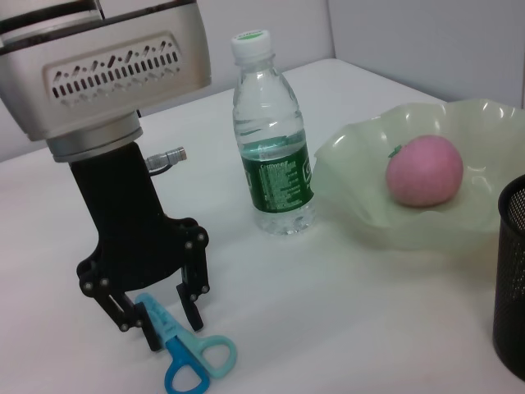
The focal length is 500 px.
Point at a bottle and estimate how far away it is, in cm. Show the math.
Location: (272, 139)
Edge pixels: (245, 32), (295, 233)
Apparent size = √((295 − 245)² + (233 − 32)²) = 207 px
Physical size ≈ 17.9 cm
Depth = focal length × physical size / apparent size = 500 × 17.9 / 207 = 43.2 cm
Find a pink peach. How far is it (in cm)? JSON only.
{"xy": [424, 170], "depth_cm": 42.2}
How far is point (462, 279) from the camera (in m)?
0.370
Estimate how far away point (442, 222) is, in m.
0.342
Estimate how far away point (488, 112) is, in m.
0.478
